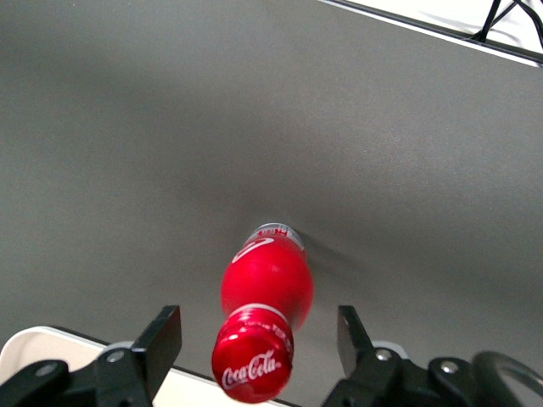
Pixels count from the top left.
the coke bottle near (265, 318) z-depth (cm): 11
depth to the surface at (441, 231) (cm): 29
the surface at (103, 253) distance to camera (cm): 29
